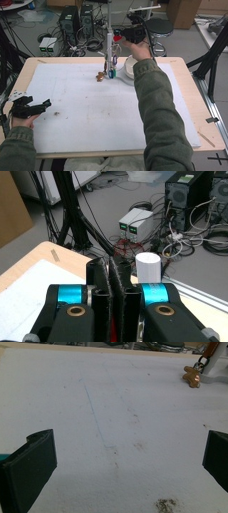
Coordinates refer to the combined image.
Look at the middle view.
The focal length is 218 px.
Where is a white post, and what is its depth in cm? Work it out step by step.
Position in the image: (148, 266)
Edges: (136, 267), (161, 267)
Span in pixels = 161 - 136 = 25 px
True span ≈ 2.0 cm
Distance = focal length * true span / span in pixels = 218 * 2.0 / 25 = 17.4 cm
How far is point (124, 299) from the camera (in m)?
0.079
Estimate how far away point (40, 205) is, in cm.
242.0
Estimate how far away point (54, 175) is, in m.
1.280
